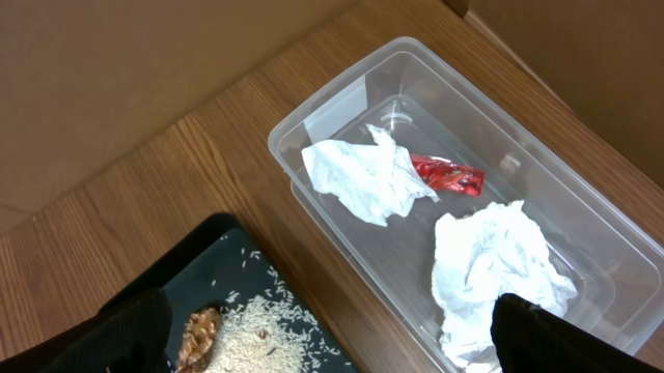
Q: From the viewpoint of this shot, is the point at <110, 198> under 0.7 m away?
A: Yes
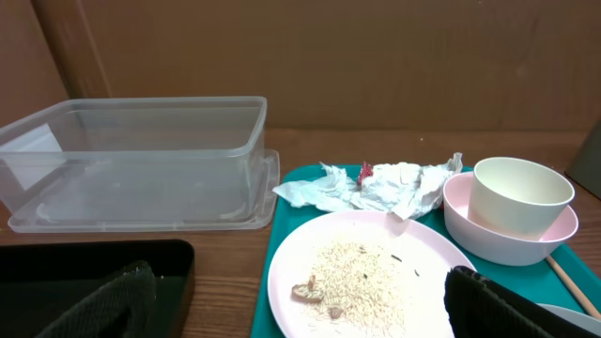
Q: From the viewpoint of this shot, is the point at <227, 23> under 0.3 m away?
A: No
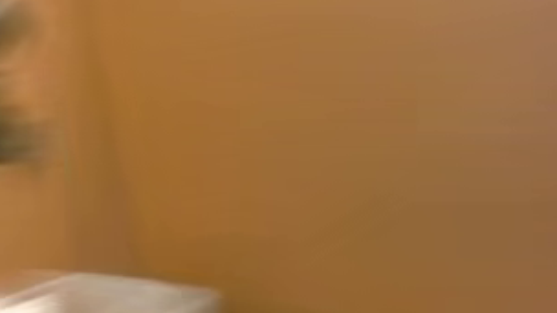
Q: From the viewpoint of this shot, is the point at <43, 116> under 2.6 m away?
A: Yes
